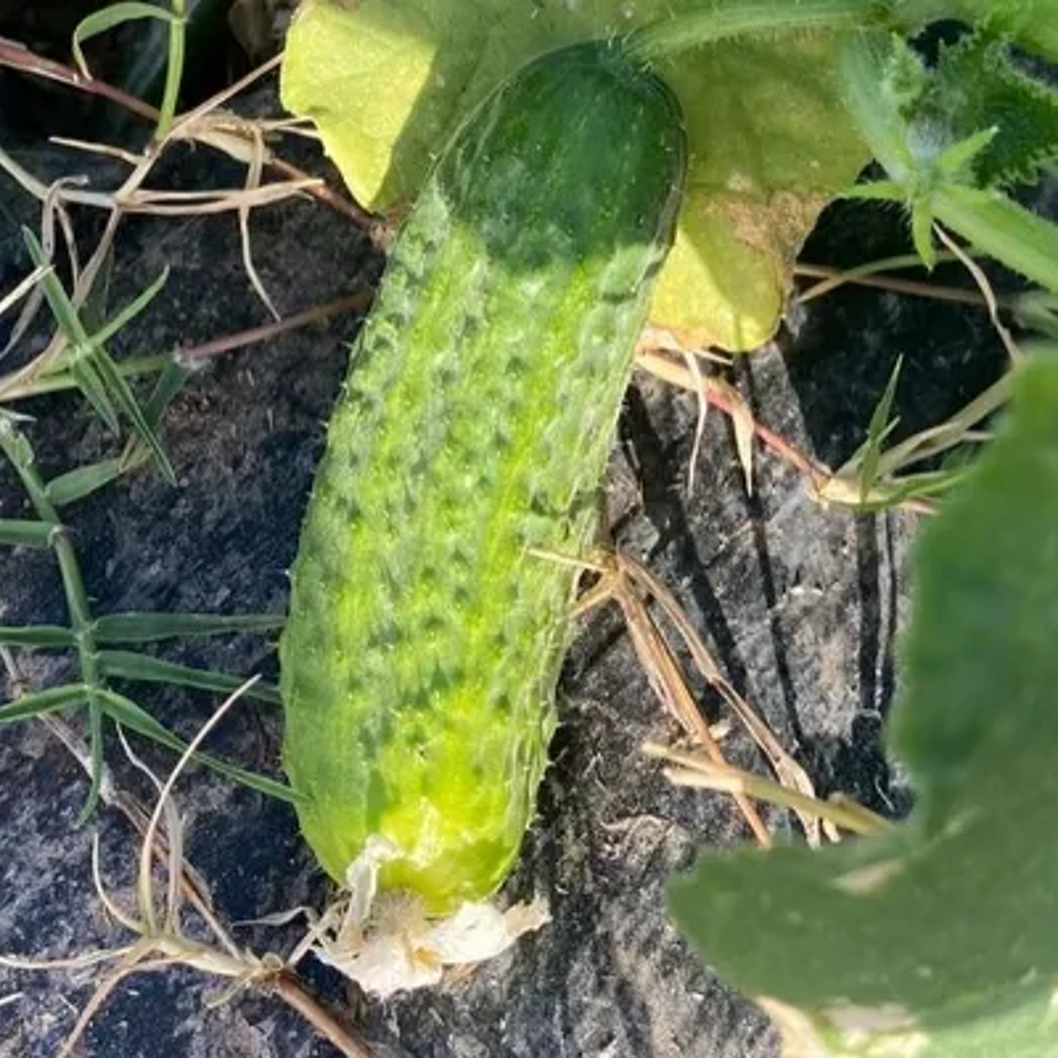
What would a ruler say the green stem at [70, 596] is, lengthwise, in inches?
2.5 in

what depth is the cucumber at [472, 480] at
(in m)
0.443 m

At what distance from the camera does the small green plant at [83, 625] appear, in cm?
46.9 cm

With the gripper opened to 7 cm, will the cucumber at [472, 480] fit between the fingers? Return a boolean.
true

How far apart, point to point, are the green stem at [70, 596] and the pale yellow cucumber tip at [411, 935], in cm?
7.8 cm

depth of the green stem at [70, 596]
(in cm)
47.3 cm

